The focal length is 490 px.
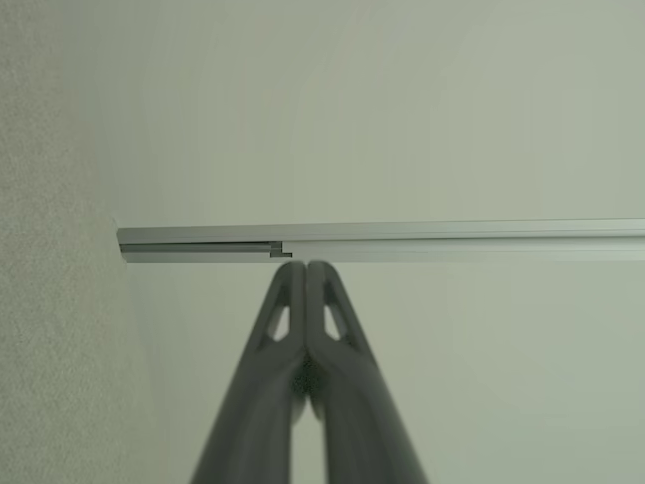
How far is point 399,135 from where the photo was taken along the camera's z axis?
64.7 cm

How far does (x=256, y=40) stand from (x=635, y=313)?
69.8 cm

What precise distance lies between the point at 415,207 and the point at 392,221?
3.8 centimetres

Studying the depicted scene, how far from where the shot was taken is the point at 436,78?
61.7 centimetres

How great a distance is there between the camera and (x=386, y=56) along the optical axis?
607 millimetres

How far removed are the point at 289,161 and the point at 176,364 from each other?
396 mm

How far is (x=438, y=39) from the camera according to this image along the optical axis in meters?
0.598

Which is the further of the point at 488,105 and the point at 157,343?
the point at 157,343

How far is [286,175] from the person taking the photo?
0.669 meters

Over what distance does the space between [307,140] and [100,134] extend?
0.895 ft

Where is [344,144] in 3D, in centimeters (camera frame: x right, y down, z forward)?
(3.1, -13.0, 65.1)

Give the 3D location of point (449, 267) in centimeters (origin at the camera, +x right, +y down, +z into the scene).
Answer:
(19.1, 3.9, 72.9)

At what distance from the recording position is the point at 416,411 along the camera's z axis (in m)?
0.843

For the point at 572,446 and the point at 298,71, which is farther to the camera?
the point at 572,446

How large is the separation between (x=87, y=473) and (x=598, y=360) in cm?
77.7

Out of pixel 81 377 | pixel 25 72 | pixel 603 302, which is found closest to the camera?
pixel 25 72

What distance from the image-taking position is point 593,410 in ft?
2.756

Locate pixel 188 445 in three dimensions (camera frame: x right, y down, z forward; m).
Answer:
(-0.238, 0.365, 0.867)

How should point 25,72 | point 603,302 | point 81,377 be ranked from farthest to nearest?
point 603,302
point 81,377
point 25,72

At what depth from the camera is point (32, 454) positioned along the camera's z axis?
262 mm

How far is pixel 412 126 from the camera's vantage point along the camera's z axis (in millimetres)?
643

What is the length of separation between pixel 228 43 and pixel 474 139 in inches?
13.37
